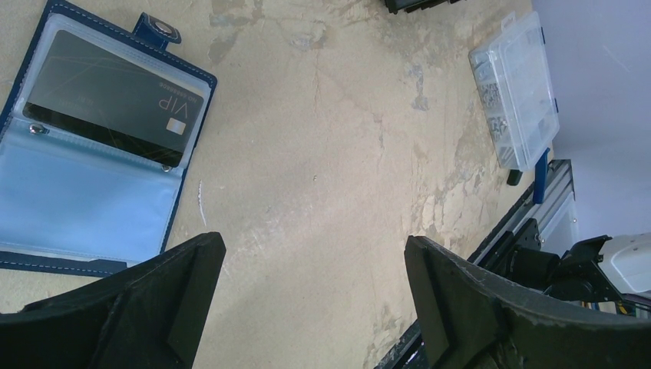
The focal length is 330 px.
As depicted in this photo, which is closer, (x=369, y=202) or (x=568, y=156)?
(x=369, y=202)

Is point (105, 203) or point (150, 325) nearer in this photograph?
point (150, 325)

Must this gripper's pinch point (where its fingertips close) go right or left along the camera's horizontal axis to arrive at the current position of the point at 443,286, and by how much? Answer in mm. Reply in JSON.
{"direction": "right", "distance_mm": 43}

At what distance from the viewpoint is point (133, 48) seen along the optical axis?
0.695 ft

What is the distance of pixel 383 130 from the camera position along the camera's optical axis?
37.0 centimetres

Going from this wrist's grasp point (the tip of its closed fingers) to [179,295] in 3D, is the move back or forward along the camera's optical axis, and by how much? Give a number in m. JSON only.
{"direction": "back", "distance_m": 0.042}

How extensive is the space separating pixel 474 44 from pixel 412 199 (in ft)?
0.822

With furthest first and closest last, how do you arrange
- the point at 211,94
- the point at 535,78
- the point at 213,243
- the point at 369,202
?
the point at 535,78 → the point at 369,202 → the point at 211,94 → the point at 213,243

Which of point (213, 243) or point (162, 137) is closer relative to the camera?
point (213, 243)

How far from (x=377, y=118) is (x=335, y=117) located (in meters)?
0.058

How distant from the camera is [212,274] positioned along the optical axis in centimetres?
13.6

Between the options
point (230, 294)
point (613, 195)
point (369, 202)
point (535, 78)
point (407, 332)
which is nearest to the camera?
point (230, 294)

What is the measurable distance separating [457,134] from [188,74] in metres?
0.356

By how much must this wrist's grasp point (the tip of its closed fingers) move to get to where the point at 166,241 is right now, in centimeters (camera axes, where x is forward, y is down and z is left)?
(8.8, 1.5, 11.0)

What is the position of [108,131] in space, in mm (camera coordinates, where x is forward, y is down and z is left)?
(204, -35, 139)

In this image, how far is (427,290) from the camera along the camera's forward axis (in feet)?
0.388

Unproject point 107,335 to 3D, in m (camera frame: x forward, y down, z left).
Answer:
(0.071, 0.032, 0.049)

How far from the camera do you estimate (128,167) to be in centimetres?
21.4

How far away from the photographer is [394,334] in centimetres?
40.4

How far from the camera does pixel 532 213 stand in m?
0.609

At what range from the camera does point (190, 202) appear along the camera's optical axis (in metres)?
0.250

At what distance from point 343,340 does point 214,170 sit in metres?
0.227

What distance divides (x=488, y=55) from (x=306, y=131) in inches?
11.64

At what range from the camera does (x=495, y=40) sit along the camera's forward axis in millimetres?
442

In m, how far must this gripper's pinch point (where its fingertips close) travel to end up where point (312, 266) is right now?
0.183

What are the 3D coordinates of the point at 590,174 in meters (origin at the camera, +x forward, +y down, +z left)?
(0.679, -0.028, -0.542)

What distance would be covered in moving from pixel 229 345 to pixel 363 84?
0.914 feet
